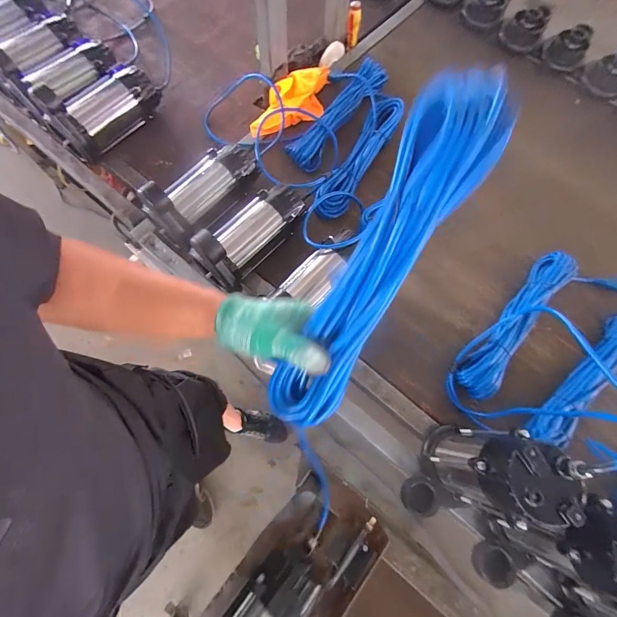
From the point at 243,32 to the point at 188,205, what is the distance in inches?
24.31

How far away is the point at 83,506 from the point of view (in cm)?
24.8

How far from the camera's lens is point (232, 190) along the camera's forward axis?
0.67 meters

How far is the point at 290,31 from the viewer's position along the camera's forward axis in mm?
1007

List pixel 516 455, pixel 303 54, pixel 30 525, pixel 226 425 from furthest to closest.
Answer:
pixel 226 425
pixel 303 54
pixel 516 455
pixel 30 525

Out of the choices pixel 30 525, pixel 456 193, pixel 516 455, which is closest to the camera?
pixel 30 525

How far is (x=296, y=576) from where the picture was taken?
16.28 inches

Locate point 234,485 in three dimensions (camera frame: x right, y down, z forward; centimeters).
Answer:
(-28.1, 67.1, 122.6)

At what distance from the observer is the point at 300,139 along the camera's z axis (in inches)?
29.12

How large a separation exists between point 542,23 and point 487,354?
35.15 inches

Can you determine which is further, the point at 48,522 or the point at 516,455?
the point at 516,455

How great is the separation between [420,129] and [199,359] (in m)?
1.28

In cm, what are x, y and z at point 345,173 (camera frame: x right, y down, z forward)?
(8.2, -29.5, 70.5)

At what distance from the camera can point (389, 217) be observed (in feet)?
1.00

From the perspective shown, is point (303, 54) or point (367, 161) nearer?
point (367, 161)

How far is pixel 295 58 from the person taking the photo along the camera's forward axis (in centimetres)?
83.0

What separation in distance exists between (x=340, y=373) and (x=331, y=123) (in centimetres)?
64.6

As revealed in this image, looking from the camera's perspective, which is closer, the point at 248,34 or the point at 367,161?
the point at 367,161

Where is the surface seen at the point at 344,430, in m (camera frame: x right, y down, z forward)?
(0.150, 0.505, 1.333)

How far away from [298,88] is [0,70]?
60.4cm

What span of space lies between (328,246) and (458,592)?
0.60 m

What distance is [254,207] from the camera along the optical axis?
627 mm

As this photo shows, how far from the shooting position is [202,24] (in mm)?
903
